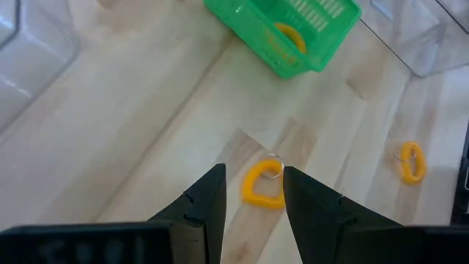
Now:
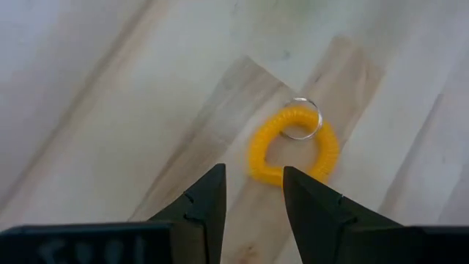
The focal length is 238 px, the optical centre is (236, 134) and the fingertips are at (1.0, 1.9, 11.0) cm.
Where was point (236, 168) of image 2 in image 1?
[234, 197]
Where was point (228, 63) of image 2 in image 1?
[230, 134]
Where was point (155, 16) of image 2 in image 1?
[191, 106]
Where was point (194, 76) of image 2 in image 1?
[210, 142]
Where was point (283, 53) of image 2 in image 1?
[260, 128]
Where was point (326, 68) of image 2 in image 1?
[285, 136]
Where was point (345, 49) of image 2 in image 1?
[295, 125]
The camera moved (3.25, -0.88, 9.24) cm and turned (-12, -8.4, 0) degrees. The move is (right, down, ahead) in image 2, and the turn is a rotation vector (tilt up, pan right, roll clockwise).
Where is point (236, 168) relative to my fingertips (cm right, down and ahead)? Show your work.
Same point in image 1: (234, 197)
Lens distortion: small
Without the rotation = (234, 197) rotated by (12, 8.4, 0) degrees = (269, 146)
Disparity in x = 269 - 236 = 33 px
Pixels from centre = 269 - 236 = 33 px
Depth = (focal length * move right - pixels from centre * move ahead) / disparity = (238 * 3.25 - 33 * 9.24) / 33 = (773.5 - 304.92) / 33 = 468.58 / 33 = 14.2 cm
Right of the camera = (x - centre x) * depth / focal length = (236 - 236) * 14.2 / 238 = 0.0 cm
Down from the camera = (y - centre y) * depth / focal length = (168 - 134) * 14.2 / 238 = 2.0 cm
From the fingertips = (right, down, depth) - fingertips = (0.0, 2.0, 14.2) - (1.0, 1.9, 11.0) = (-1.0, 0.1, 3.2) cm
Between the fingers? no
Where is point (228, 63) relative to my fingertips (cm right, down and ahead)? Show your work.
Same point in image 1: (230, 134)
Lens distortion: small
Without the rotation = (230, 134) rotated by (12, 8.4, 0) degrees = (265, 83)
Disparity in x = 265 - 228 = 37 px
Pixels from centre = 265 - 236 = 29 px
Depth = (focal length * move right - pixels from centre * move ahead) / disparity = (238 * 3.25 - 29 * 9.24) / 37 = (773.5 - 267.96) / 37 = 505.54 / 37 = 13.7 cm
Right of the camera = (x - centre x) * depth / focal length = (228 - 236) * 13.7 / 238 = -0.5 cm
Down from the camera = (y - centre y) * depth / focal length = (63 - 134) * 13.7 / 238 = -4.1 cm
From the fingertips = (right, down, depth) - fingertips = (-0.5, -4.1, 13.7) - (1.0, 1.9, 11.0) = (-1.5, -6.0, 2.7) cm
Between the fingers? no
